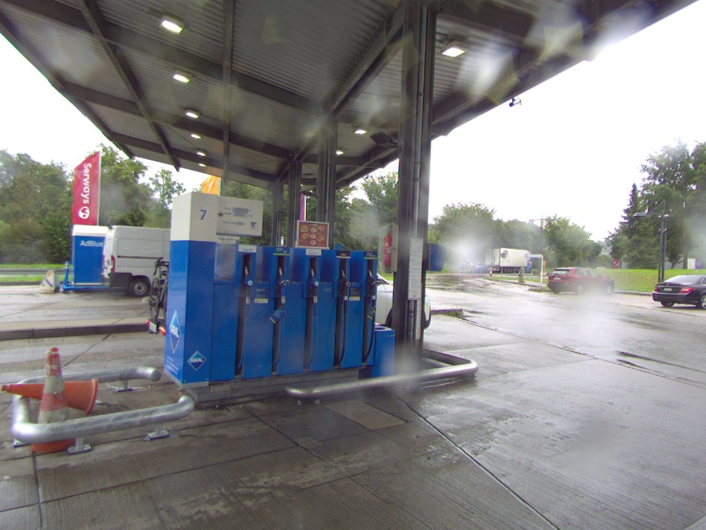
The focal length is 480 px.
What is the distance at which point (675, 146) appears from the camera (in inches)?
1998

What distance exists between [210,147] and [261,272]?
16.1m

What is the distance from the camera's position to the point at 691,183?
161ft

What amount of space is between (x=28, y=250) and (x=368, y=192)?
39.3m

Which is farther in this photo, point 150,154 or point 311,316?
point 150,154

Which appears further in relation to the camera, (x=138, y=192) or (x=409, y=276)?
(x=138, y=192)

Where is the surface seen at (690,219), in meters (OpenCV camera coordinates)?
(33.52, -4.35, 49.75)

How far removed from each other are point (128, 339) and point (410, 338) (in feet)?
15.6

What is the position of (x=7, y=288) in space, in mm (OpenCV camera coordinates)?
(-12775, 842, 17169)

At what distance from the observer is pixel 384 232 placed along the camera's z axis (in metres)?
6.32

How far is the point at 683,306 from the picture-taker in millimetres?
20473

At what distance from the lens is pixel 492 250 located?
79.9 m

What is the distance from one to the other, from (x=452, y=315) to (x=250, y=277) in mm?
8004

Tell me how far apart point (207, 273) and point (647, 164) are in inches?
2364

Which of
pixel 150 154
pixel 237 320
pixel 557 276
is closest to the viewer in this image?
pixel 237 320

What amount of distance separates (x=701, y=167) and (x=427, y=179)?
168 ft

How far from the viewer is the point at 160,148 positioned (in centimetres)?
2015

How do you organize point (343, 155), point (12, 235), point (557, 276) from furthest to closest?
point (12, 235) → point (557, 276) → point (343, 155)

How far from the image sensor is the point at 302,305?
5332 millimetres

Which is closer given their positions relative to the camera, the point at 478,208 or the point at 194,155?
the point at 194,155

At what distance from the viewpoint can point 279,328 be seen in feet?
16.5

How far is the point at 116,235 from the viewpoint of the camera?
1640 cm

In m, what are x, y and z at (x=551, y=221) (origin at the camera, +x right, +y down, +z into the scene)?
(31.68, -6.70, 78.51)
